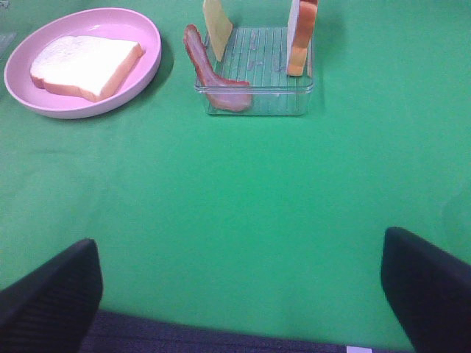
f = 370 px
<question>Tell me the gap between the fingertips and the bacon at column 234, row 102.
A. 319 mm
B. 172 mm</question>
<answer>A</answer>
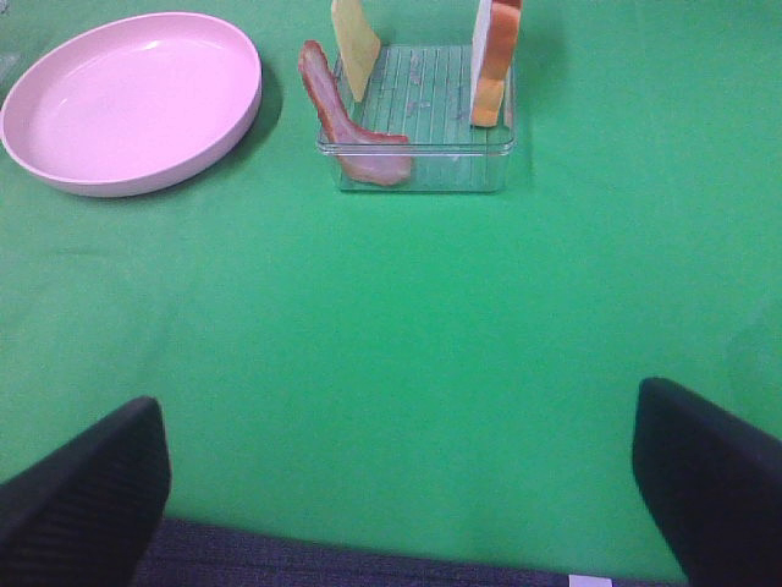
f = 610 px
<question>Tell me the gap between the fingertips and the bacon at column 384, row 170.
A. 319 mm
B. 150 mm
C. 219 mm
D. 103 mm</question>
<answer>A</answer>
